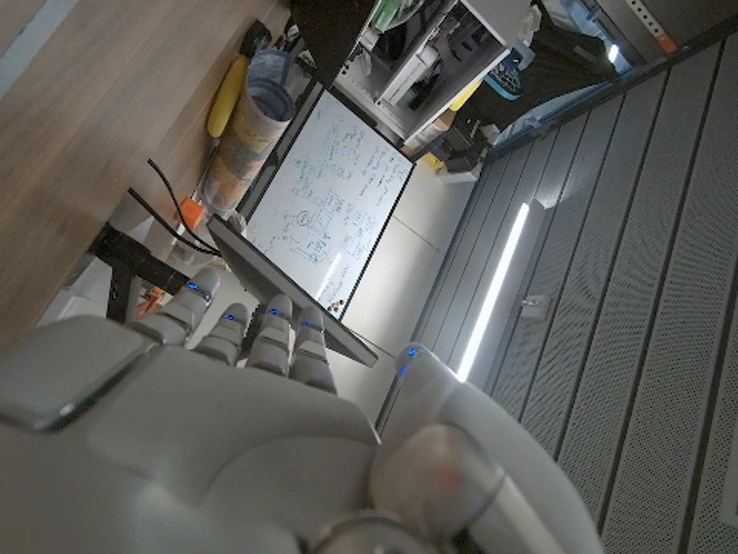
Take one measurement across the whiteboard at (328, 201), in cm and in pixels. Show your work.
Real size ≈ 73.0 cm
Edges: (277, 172), (380, 231)
Size in the image = sqrt((380 - 277)^2 + (231 - 172)^2) = 119 px
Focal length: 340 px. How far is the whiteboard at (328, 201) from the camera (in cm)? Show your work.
Depth = focal length * real size / size in the image = 340 * 73.0 / 119 = 208.6 cm
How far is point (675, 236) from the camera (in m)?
1.341
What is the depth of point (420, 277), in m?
2.567
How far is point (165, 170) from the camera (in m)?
0.655
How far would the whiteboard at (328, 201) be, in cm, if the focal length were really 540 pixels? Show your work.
Depth = focal length * real size / size in the image = 540 * 73.0 / 119 = 331.3 cm
